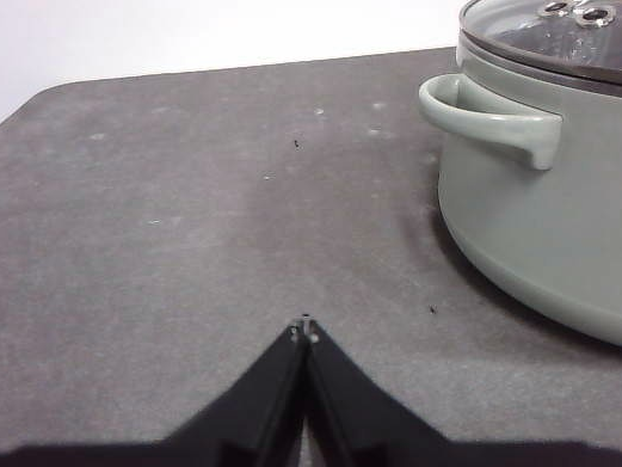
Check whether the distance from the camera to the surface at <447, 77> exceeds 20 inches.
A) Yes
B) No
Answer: B
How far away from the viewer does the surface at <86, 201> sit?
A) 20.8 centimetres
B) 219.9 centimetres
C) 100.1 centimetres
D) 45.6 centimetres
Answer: D
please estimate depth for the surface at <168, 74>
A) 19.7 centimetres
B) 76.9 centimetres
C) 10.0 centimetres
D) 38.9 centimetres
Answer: B
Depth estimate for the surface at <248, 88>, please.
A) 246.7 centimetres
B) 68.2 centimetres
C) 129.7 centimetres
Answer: B
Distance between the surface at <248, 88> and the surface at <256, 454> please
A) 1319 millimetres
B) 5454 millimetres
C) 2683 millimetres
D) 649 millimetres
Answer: D
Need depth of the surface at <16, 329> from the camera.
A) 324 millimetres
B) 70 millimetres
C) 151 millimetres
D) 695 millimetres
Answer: A
